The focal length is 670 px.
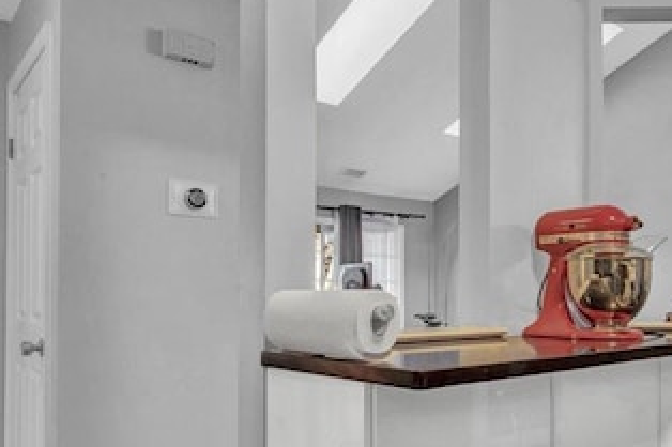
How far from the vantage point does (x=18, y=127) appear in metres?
3.30

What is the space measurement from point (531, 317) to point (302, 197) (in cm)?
84

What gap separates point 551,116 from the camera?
2041 millimetres

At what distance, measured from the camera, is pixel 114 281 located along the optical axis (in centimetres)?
263

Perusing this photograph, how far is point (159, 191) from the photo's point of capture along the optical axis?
2.76 metres

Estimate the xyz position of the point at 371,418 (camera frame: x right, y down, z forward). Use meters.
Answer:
(0.06, 0.32, 1.07)

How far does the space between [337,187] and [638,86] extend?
259 cm

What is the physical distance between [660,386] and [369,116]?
134 inches

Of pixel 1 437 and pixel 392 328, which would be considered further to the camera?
pixel 1 437

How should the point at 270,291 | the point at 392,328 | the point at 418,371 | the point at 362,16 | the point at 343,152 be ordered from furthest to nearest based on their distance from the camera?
the point at 343,152 > the point at 362,16 > the point at 270,291 > the point at 392,328 > the point at 418,371

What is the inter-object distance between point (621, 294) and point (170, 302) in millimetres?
1830

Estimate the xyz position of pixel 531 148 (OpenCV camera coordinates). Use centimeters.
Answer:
(59, -22, 197)

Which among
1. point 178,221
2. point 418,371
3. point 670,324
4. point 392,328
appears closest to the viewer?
point 418,371

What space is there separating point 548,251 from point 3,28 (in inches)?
114

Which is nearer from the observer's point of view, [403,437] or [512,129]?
[403,437]

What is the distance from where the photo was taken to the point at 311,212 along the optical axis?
1.51m

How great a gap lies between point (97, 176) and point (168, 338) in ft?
2.12

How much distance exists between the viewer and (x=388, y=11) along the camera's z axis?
12.8ft

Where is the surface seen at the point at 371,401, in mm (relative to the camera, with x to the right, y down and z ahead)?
(58, 288, 1067)

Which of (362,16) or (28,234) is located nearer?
(28,234)

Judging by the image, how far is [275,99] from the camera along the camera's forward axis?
1464mm

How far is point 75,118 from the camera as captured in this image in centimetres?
260

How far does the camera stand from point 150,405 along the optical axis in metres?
2.64
